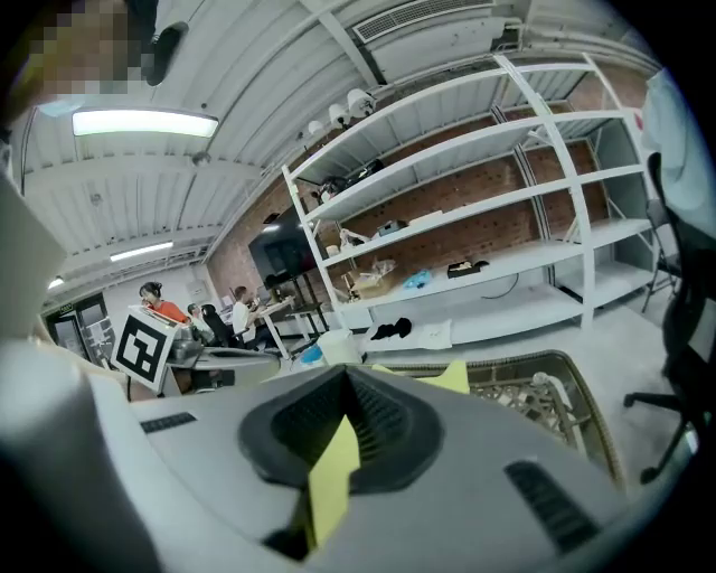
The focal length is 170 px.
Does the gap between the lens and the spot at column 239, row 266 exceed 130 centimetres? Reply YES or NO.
YES
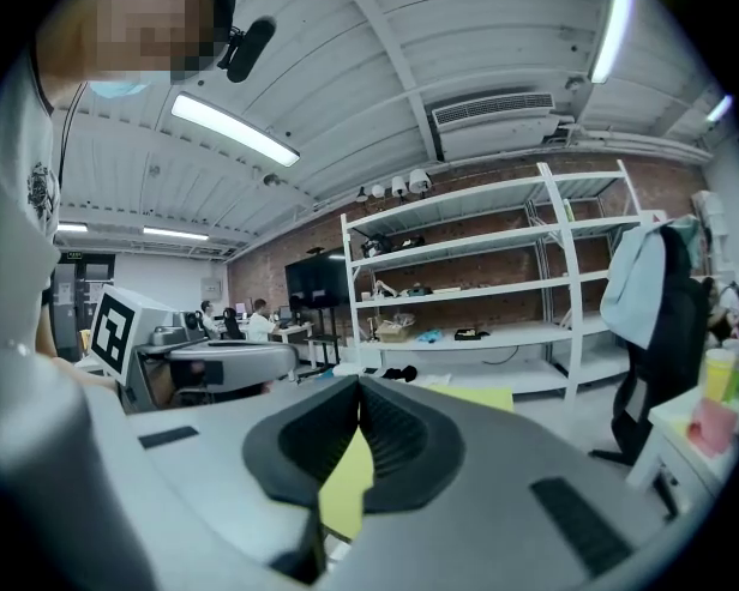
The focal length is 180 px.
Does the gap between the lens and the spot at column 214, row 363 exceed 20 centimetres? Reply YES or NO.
NO
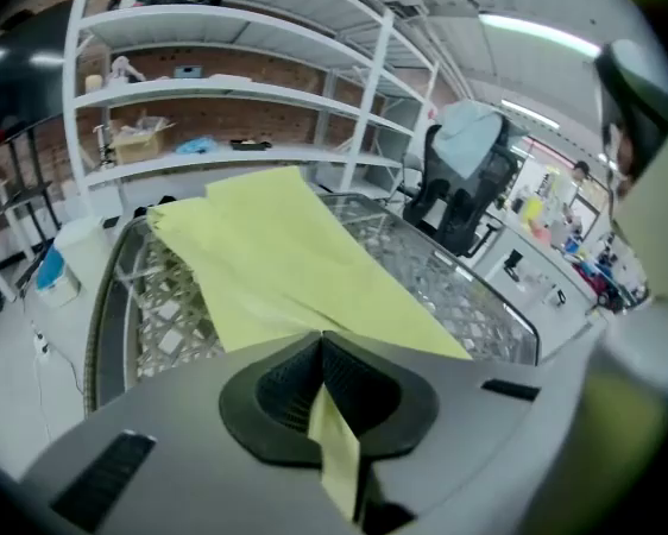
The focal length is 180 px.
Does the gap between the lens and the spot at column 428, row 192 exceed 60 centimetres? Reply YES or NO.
YES
